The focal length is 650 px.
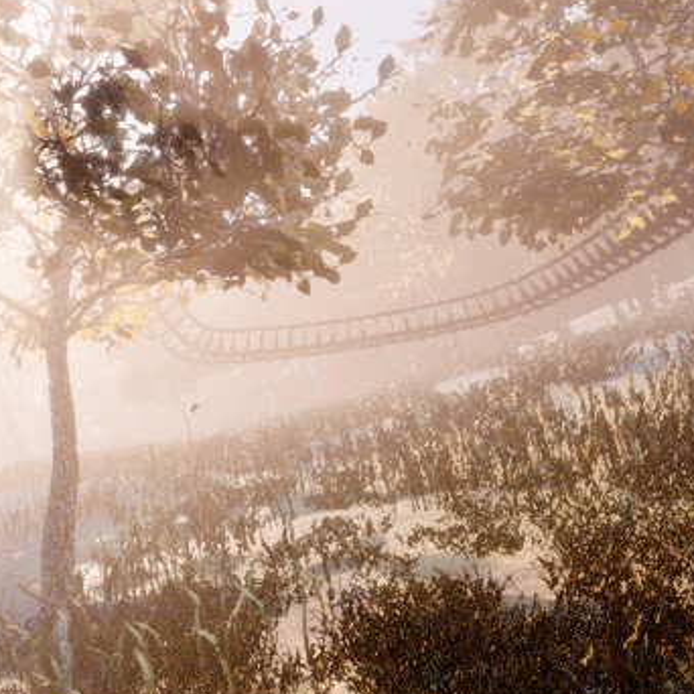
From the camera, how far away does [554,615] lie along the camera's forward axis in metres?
7.54

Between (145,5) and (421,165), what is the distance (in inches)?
1852

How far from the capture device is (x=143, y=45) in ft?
29.2

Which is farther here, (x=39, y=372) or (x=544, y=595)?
(x=39, y=372)

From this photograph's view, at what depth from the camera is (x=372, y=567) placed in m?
11.2

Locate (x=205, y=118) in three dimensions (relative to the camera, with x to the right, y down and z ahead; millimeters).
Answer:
(-2029, -3198, 9033)

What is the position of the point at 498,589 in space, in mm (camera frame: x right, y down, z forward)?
(1923, 3193, 8714)

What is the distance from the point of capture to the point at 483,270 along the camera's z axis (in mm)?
68147

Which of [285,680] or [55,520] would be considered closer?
[285,680]

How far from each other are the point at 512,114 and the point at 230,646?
21058 mm

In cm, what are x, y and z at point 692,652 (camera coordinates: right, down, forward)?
(306, 275, 614)

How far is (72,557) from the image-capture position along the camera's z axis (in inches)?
438

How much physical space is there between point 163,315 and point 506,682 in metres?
28.8

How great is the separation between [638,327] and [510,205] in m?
30.0

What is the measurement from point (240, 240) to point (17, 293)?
4090 centimetres

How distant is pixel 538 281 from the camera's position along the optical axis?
6796cm

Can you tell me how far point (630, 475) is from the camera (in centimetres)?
1435

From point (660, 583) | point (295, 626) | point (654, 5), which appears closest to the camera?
point (660, 583)

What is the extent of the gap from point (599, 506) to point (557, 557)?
223 cm

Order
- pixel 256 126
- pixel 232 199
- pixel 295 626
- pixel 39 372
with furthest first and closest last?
pixel 39 372, pixel 232 199, pixel 295 626, pixel 256 126

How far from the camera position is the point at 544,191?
73.4ft

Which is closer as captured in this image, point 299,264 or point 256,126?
point 256,126

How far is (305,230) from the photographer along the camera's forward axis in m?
12.8
